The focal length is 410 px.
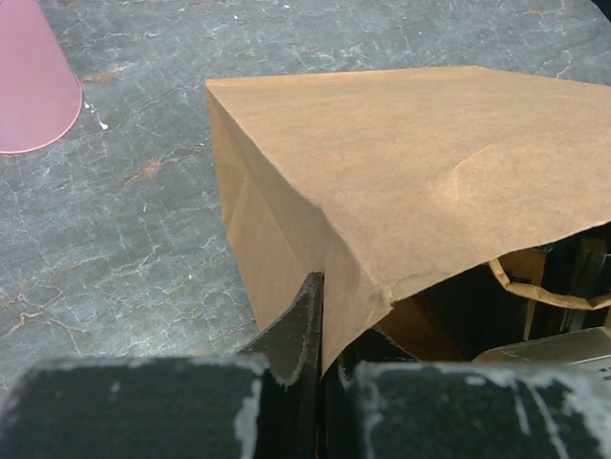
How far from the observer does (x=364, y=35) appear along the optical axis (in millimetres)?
466

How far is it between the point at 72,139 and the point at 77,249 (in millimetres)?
99

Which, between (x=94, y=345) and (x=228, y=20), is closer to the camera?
(x=94, y=345)

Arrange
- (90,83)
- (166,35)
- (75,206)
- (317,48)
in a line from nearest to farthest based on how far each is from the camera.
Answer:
(75,206)
(90,83)
(166,35)
(317,48)

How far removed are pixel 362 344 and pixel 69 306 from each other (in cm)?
32.0

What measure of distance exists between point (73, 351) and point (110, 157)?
164 millimetres

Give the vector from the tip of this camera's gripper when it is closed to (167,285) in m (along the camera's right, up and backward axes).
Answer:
(-0.122, -0.028, -0.204)

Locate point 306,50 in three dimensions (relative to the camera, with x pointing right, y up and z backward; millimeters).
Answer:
(2, 193, -445)

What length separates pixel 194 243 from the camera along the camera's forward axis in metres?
0.367

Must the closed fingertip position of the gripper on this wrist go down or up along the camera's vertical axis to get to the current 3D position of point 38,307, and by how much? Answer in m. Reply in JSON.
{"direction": "down", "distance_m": 0.041}

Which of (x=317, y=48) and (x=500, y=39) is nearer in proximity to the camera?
(x=317, y=48)

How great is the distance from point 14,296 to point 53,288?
0.088 ft

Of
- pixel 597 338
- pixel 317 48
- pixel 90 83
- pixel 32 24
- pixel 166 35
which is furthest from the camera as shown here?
pixel 317 48

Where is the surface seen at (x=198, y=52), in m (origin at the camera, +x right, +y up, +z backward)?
(-0.107, 0.177, -0.418)

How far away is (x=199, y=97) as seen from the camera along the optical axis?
1.328ft

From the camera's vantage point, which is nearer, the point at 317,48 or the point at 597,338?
the point at 597,338

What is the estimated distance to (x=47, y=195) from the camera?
13.90 inches

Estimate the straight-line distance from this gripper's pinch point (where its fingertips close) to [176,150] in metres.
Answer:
0.283

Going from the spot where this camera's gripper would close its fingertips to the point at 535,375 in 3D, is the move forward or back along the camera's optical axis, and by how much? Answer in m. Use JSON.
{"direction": "back", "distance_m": 0.117}

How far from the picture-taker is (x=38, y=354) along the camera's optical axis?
0.321 metres

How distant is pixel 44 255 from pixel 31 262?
10 mm

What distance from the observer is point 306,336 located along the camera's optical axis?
9.0cm

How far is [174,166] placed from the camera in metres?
0.382

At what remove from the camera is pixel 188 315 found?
1.147ft

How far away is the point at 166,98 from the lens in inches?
15.66

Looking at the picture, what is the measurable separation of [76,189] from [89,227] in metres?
0.035

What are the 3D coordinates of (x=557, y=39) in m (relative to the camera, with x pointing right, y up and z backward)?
(0.340, 0.257, -0.535)
